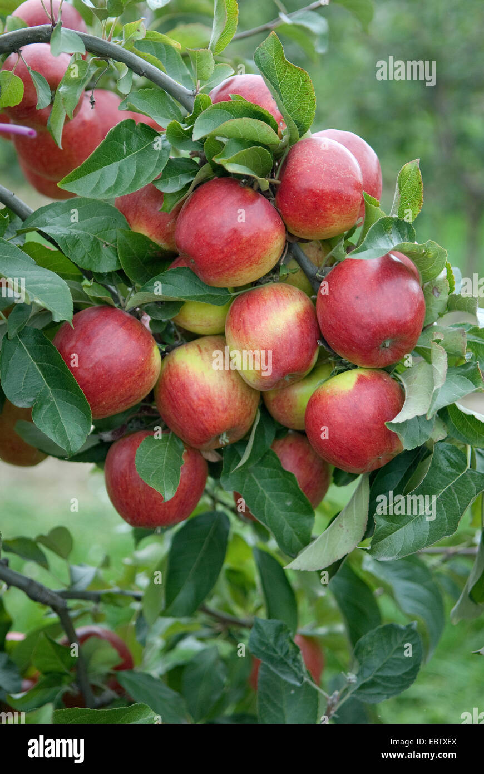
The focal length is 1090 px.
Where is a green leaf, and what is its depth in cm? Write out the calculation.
Position in the image: (271, 497)
Edge pixels: (228, 446), (307, 542)
Apparent span = √((307 − 228)² + (542 − 446)²) = 124 px
Actual span ≈ 9.1 cm
Distance from the camera = focal length × actual span ÷ apparent span = 1090 × 9.1 ÷ 124 = 80.0 cm
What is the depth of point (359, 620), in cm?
96.6
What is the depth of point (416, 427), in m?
0.720
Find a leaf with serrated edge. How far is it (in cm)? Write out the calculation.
Position in the image: (338, 533)
Edge pixels: (307, 569), (369, 484)
Apparent span = √((369 − 307)² + (569 − 484)²) = 105 px
Actual span ≈ 7.4 cm
Distance from the camera = focal length × actual span ÷ apparent span = 1090 × 7.4 ÷ 105 = 76.8 cm
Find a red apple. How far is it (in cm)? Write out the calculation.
Position in the image: (109, 358)
Edge pixels: (81, 311), (135, 404)
Apparent span = √((135 − 81)² + (404 − 311)²) = 108 px
Actual span ≈ 7.5 cm
Distance from the camera = focal length × actual span ÷ apparent span = 1090 × 7.5 ÷ 108 = 75.7 cm
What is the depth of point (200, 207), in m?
0.733
